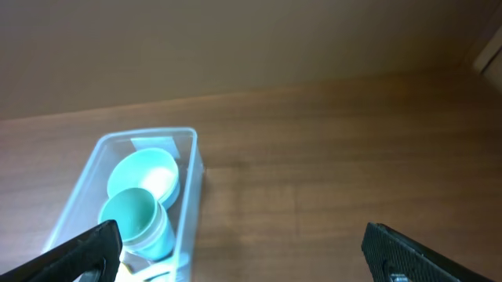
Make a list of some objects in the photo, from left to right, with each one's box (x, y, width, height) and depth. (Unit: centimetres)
- clear plastic bin: [43, 128, 161, 153]; 38.8 cm
- teal cup: [98, 188, 77, 73]; 31.9 cm

